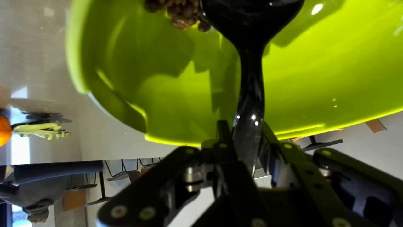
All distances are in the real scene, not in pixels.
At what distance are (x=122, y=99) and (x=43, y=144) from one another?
0.373 meters

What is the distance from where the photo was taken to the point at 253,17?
129 millimetres

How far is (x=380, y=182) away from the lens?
0.322ft

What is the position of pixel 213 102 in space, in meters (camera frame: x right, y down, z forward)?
(0.010, -0.009, 0.186)

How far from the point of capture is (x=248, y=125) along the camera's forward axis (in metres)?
0.137

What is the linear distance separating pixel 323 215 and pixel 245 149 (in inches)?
2.95

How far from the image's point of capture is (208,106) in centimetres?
18.5

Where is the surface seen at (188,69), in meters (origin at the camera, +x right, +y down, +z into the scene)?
(-0.010, -0.034, 0.175)

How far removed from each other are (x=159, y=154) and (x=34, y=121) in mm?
602

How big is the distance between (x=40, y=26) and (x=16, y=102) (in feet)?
0.448

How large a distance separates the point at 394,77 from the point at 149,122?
164 mm

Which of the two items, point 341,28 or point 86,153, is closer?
point 341,28

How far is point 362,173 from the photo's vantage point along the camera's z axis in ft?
0.342

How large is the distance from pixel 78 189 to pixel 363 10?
12.272 ft

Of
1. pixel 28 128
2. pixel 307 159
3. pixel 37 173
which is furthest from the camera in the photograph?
pixel 37 173

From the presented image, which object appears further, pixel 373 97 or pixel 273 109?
pixel 273 109

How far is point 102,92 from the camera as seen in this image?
11.9 cm

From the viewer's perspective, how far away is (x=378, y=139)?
259.6cm

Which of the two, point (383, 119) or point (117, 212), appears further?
point (383, 119)

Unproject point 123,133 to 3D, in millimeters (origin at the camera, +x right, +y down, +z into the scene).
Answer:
(-158, 40, 470)

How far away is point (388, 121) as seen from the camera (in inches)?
102.33

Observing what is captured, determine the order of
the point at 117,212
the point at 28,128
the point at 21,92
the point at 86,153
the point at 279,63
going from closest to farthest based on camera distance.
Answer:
the point at 117,212
the point at 279,63
the point at 21,92
the point at 28,128
the point at 86,153

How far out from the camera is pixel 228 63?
0.609 feet
